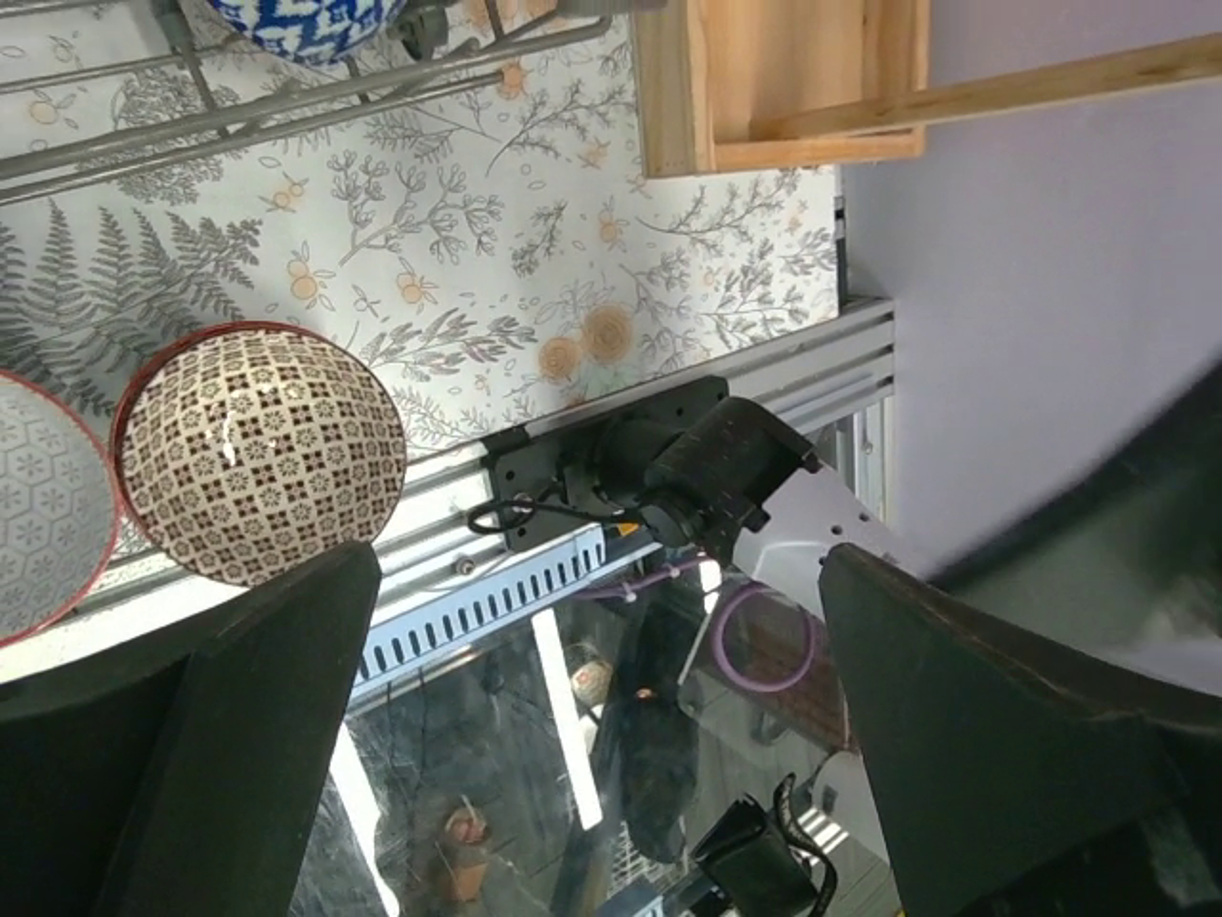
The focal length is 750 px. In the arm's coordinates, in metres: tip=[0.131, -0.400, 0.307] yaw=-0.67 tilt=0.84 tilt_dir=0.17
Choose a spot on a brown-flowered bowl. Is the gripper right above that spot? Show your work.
Brown-flowered bowl: pixel (260, 447)
Spot straight below the gripper: (296, 391)
Gap right in the image ≈ -0.017 m
Gap up in the image ≈ -0.022 m
Image right, in the arm's axes = (cos(yaw), sin(yaw)) = (cos(-0.67), sin(-0.67)) = (0.784, -0.621)
Image up, in the arm's axes = (-sin(yaw), cos(yaw)) = (0.621, 0.784)
Move = gap right · image right + gap up · image up = -0.017 · (0.784, -0.621) + (-0.022) · (0.621, 0.784) = (-0.027, -0.007) m
New position = tip + move = (0.131, -0.400) + (-0.027, -0.007) = (0.104, -0.407) m
Distance to move = √((-0.027)² + (-0.007)²) = 0.028 m
Lined up (within 0.02 m)? 0.028 ≥ 0.02, so no
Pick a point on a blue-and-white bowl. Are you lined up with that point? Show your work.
Blue-and-white bowl: pixel (302, 33)
Spot straight below the gripper: (296, 391)
Gap right in the image ≈ 0.014 m
Gap up in the image ≈ 0.140 m
Image right, in the arm's axes = (cos(yaw), sin(yaw)) = (cos(-0.67), sin(-0.67)) = (0.784, -0.621)
Image up, in the arm's axes = (-sin(yaw), cos(yaw)) = (0.621, 0.784)
Move = gap right · image right + gap up · image up = 0.014 · (0.784, -0.621) + 0.140 · (0.621, 0.784) = (0.098, 0.101) m
New position = tip + move = (0.131, -0.400) + (0.098, 0.101) = (0.229, -0.299) m
Distance to move = √(0.098² + 0.101²) = 0.141 m
Lined up (within 0.02 m)? 0.141 ≥ 0.02, so no
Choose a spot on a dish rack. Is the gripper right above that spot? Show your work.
Dish rack: pixel (443, 77)
Spot straight below the gripper: (296, 391)
Gap right in the image ≈ 0.117 m
Gap up in the image ≈ 0.152 m
Image right, in the arm's axes = (cos(yaw), sin(yaw)) = (cos(-0.67), sin(-0.67)) = (0.784, -0.621)
Image up, in the arm's axes = (-sin(yaw), cos(yaw)) = (0.621, 0.784)
Move = gap right · image right + gap up · image up = 0.117 · (0.784, -0.621) + 0.152 · (0.621, 0.784) = (0.186, 0.047) m
New position = tip + move = (0.131, -0.400) + (0.186, 0.047) = (0.317, -0.353) m
Distance to move = √(0.186² + 0.047²) = 0.192 m
Lined up (within 0.02 m)? 0.192 ≥ 0.02, so no
